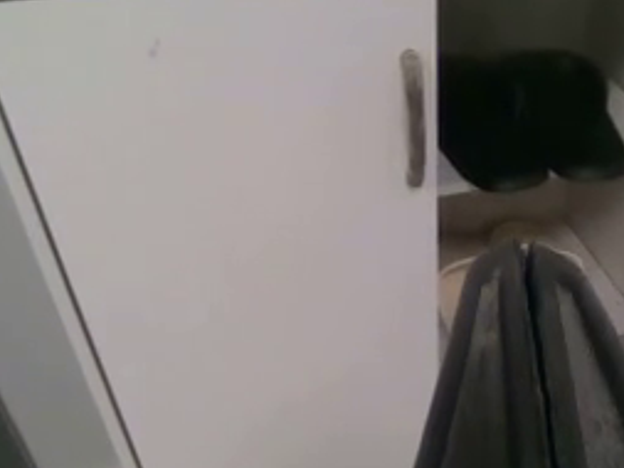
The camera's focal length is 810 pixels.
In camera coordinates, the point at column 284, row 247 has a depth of 0.566 m.
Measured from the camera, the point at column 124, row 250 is 0.548 m away.
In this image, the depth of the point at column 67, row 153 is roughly 0.505 m.
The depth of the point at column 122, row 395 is 0.616 m.
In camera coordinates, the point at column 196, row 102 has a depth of 0.499 m.
